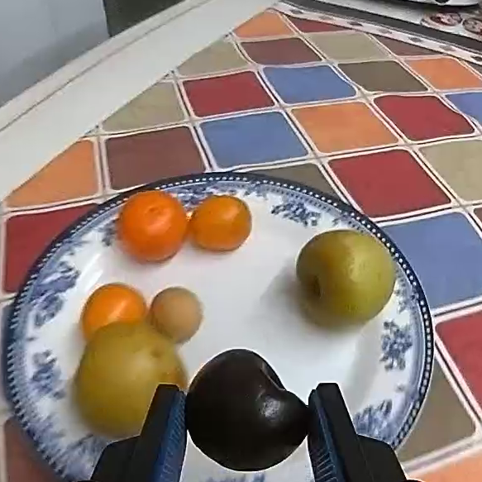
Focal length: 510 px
**If this photo were printed across a two-page spread, which page would the blue-rimmed white plate seen at 379,363 be on, right or left?**
Right

**To protect a centred gripper from the blue-rimmed white plate seen at 379,363, on which side should a bumper pad go, left or right?**
Right

